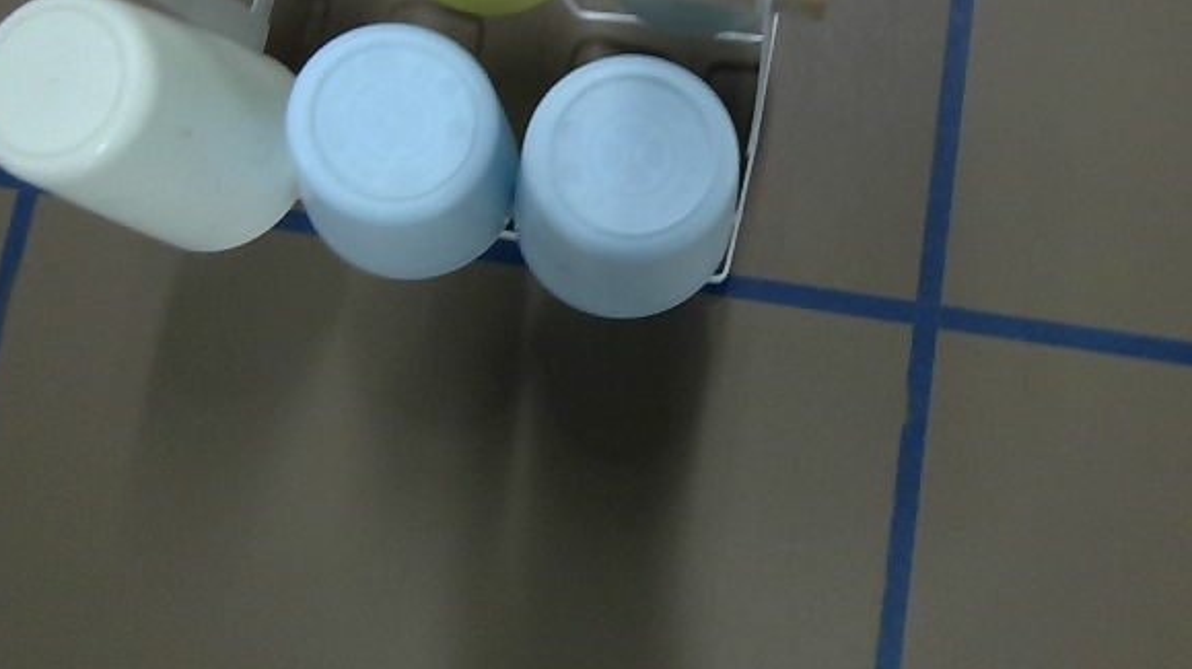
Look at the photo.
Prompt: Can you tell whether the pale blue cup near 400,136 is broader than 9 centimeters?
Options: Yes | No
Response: No

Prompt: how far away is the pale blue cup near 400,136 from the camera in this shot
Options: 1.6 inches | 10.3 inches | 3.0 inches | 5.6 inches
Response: 10.3 inches

